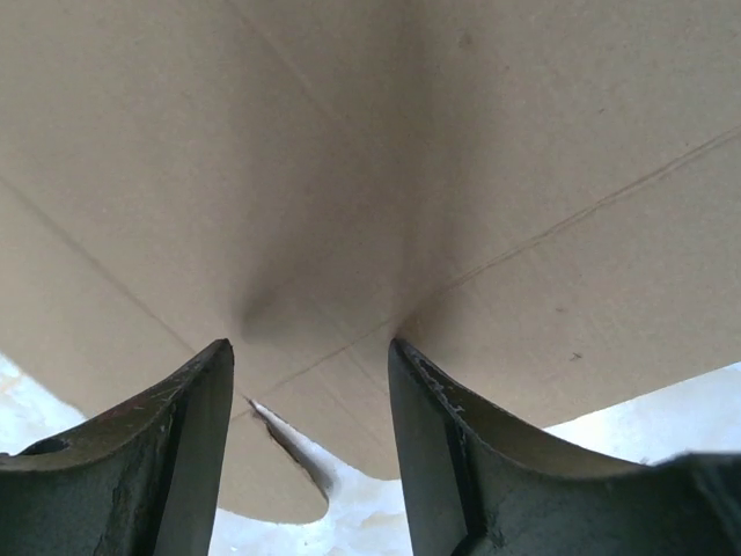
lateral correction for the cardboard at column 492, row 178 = Right
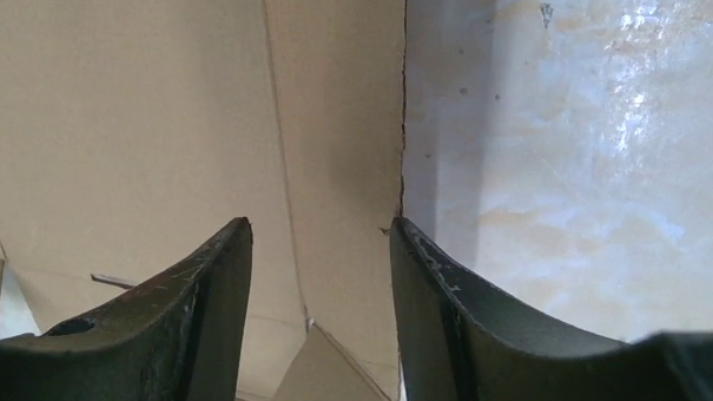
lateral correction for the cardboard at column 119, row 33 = Left
